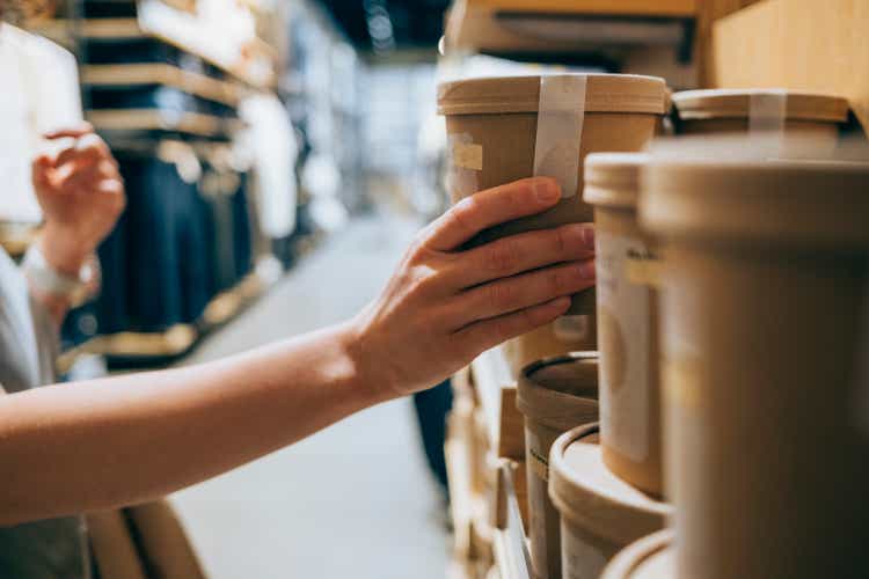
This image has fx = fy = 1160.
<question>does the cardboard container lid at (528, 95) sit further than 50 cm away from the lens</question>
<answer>yes</answer>
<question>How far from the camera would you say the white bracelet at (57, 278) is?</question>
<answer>112.9 cm</answer>
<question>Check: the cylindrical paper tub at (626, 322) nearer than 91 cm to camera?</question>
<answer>yes</answer>
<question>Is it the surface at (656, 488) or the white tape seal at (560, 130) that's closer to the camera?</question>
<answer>the surface at (656, 488)</answer>
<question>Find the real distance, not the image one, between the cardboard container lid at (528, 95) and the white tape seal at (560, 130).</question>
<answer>2.9 cm</answer>
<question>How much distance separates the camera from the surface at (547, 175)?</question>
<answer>73.6 cm</answer>
